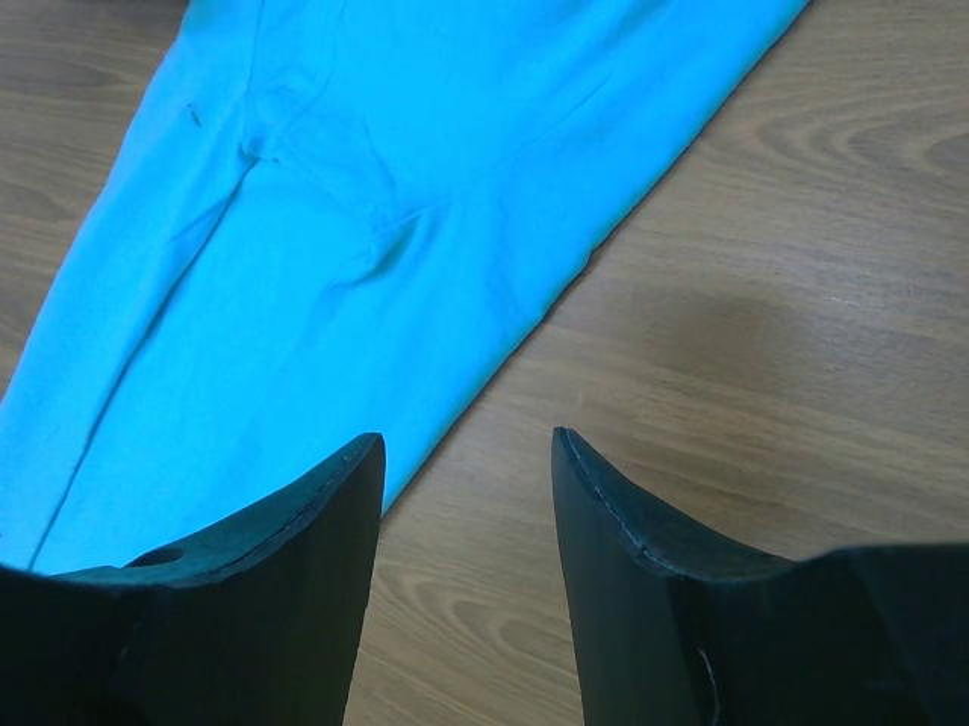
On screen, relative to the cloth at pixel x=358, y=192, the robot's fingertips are lower.
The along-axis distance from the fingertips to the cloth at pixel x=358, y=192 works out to 5.7 inches.
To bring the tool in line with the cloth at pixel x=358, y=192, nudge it left.
